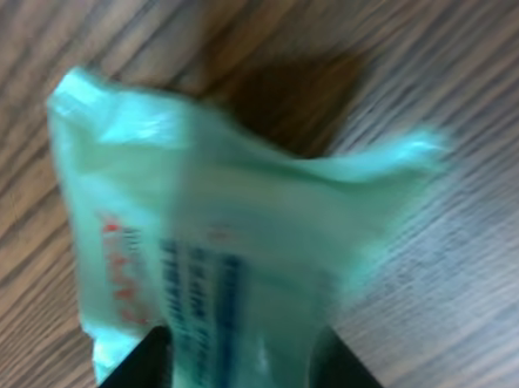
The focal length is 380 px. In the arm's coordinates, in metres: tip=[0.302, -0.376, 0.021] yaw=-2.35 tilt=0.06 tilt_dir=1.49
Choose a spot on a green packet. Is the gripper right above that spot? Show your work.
Green packet: pixel (183, 186)
Where the gripper would land: (237, 277)
Gap right in the image: about -0.013 m
Gap up in the image: about 0.035 m
Image right, in the arm's axes = (cos(yaw), sin(yaw)) = (cos(-2.35), sin(-2.35)) = (-0.703, -0.711)
Image up, in the arm's axes = (-sin(yaw), cos(yaw)) = (0.711, -0.703)
Move = gap right * image right + gap up * image up = -0.013 * (-0.703, -0.711) + 0.035 * (0.711, -0.703) = (0.034, -0.015) m
Target = tip + move = (0.302, -0.376) + (0.034, -0.015) = (0.336, -0.391) m
Length of the move = sqrt(0.034^2 + (-0.015)^2) = 0.037 m
Lined up (within 0.02 m)? 0.037 >= 0.02, so no
